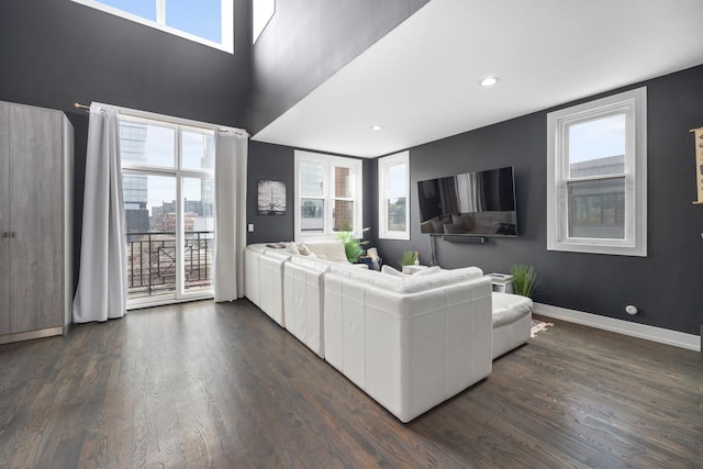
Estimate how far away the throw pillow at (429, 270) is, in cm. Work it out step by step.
Opposite edges: (413, 274), (440, 268)
Physical span ≈ 20.4 cm
Span in the image = √((440 - 413)² + (274 - 268)²) = 28 px
Focal length ≈ 300 px
Depth = focal length × physical span / span in the image = 300 × 20.4 / 28 = 218.6 cm
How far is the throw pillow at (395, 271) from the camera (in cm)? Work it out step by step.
Opposite edges: (381, 266), (408, 275)
Physical span ≈ 21.3 cm
Span in the image = √((408 - 381)² + (275 - 266)²) = 28 px
Depth = focal length × physical span / span in the image = 300 × 21.3 / 28 = 228.2 cm
